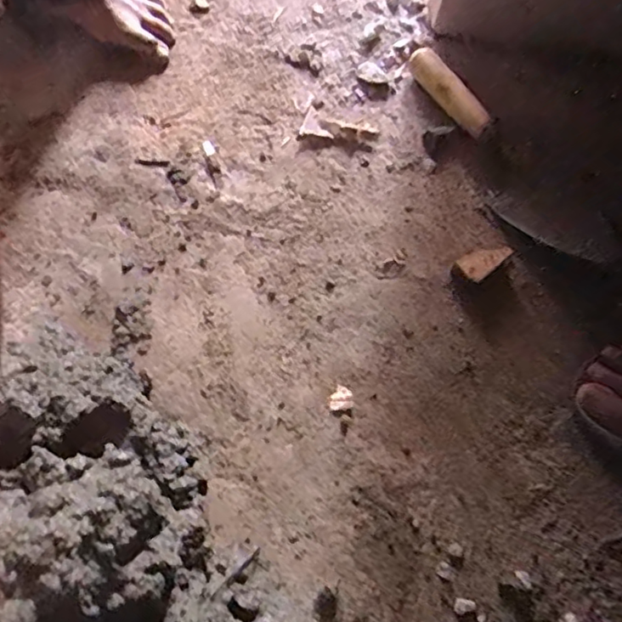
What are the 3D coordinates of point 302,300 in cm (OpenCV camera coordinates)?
(-0.9, -1.1, 60.6)

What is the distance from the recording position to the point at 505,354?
1.911ft

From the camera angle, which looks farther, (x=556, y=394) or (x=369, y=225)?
(x=369, y=225)

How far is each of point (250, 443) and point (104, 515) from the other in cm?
17.3

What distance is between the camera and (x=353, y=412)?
566 mm

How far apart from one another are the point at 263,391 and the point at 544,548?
286mm

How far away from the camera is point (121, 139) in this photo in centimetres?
65.0

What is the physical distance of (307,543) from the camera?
0.526 metres

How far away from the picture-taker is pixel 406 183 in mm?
652

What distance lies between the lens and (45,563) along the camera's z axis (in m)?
0.370

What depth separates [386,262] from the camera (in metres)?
0.618

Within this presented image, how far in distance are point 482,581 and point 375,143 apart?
45.4cm

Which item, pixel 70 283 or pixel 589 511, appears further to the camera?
pixel 70 283

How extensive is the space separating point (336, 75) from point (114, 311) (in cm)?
37.1

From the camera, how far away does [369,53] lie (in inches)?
28.18

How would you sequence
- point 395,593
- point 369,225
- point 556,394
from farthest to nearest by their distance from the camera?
point 369,225 > point 556,394 > point 395,593

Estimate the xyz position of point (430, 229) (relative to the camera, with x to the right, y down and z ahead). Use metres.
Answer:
(0.126, -0.086, 0.635)

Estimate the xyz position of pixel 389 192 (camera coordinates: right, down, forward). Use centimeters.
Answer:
(8.5, -12.8, 64.9)

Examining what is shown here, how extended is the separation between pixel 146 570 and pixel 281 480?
6.06 inches

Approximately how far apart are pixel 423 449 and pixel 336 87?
415 millimetres

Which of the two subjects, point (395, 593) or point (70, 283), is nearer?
point (395, 593)

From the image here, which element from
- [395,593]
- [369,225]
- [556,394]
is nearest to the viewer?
[395,593]

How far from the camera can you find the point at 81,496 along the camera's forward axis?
1.360 ft
